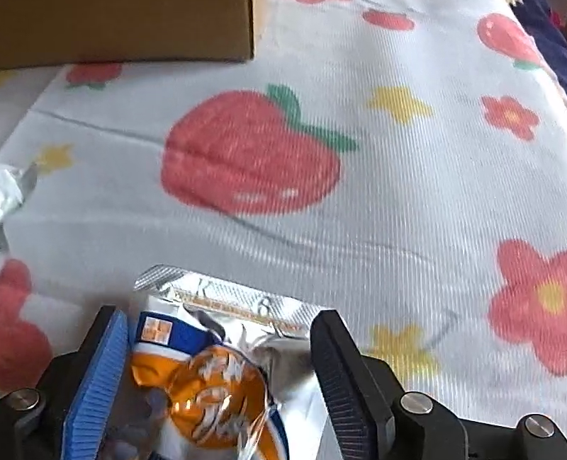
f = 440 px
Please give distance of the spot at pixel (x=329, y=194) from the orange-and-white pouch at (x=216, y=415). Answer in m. Straight line: 0.092 meters.
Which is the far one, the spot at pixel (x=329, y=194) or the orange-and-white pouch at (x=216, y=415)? The spot at pixel (x=329, y=194) is the more distant one.
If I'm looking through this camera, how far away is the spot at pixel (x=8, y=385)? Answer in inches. It's roughly 4.4 inches from the lens.
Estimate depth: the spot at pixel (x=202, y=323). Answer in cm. The depth is 11.9 centimeters.
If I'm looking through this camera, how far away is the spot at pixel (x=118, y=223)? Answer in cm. Estimated at 15.3 centimeters.
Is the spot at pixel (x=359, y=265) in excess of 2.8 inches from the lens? yes
